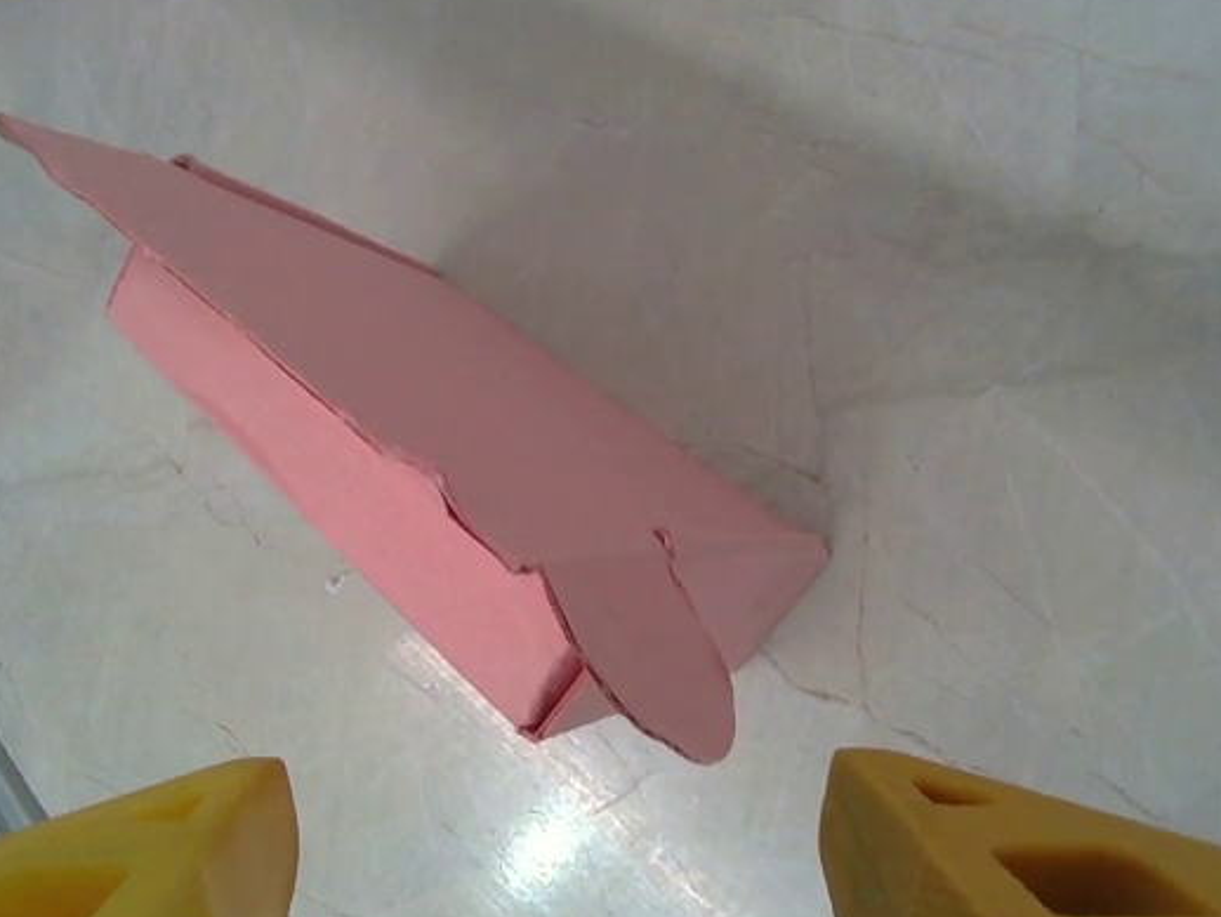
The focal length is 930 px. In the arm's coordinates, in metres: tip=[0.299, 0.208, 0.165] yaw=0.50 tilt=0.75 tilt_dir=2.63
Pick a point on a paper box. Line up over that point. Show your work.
Paper box: pixel (585, 571)
Spot straight below the gripper: (830, 688)
Gap right in the image ≈ -0.008 m
Gap up in the image ≈ 0.025 m
Image right, in the arm's axes = (cos(yaw), sin(yaw)) = (cos(0.50), sin(0.50)) = (0.878, 0.479)
Image up, in the arm's axes = (-sin(yaw), cos(yaw)) = (-0.479, 0.878)
Move = gap right * image right + gap up * image up = -0.008 * (0.878, 0.479) + 0.025 * (-0.479, 0.878) = (-0.019, 0.018) m
New position = tip + move = (0.299, 0.208) + (-0.019, 0.018) = (0.280, 0.226) m
Distance to move = sqrt((-0.019)^2 + 0.018^2) = 0.026 m
Already lined up (within 0.02 m)? 0.026 >= 0.02, so no
